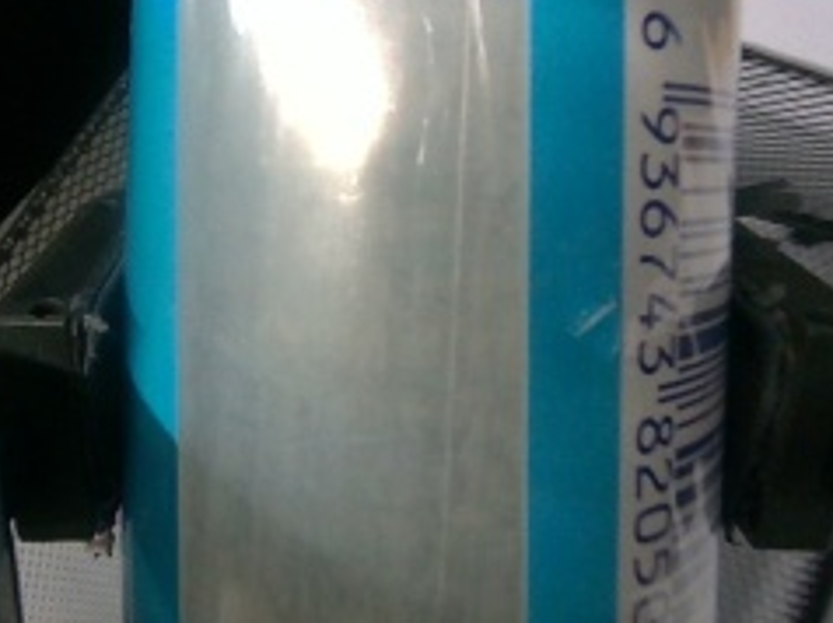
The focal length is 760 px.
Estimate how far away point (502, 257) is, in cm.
6.1
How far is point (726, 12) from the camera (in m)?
0.068
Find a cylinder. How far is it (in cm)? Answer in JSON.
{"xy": [428, 176], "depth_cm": 6.1}
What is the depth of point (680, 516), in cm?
6.9
